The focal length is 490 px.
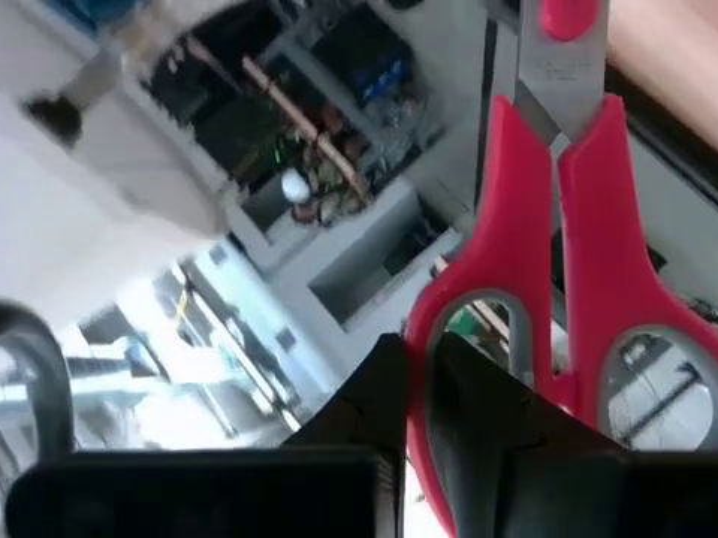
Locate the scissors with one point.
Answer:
[557,284]

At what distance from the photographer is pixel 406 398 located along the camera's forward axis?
0.07 meters

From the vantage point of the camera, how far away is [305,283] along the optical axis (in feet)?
12.77

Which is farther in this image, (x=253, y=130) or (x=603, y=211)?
(x=253, y=130)

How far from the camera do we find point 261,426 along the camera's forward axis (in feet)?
12.31

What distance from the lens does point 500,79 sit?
8.048 ft

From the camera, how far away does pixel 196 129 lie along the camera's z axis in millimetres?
3378

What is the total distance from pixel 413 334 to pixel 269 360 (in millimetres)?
3998

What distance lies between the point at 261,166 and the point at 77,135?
124.35 inches

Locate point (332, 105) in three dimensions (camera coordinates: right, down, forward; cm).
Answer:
(-16.3, -103.0, 306.6)

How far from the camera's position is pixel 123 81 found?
0.32 metres

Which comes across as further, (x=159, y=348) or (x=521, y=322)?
(x=159, y=348)

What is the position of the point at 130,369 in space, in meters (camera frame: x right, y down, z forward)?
(-1.433, 0.637, 3.091)

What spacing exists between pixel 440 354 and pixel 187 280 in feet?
12.56

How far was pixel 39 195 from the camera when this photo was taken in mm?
235

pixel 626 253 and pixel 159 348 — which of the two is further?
pixel 159 348

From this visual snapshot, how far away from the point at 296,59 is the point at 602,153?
10.322 feet

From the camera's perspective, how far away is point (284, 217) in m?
3.71
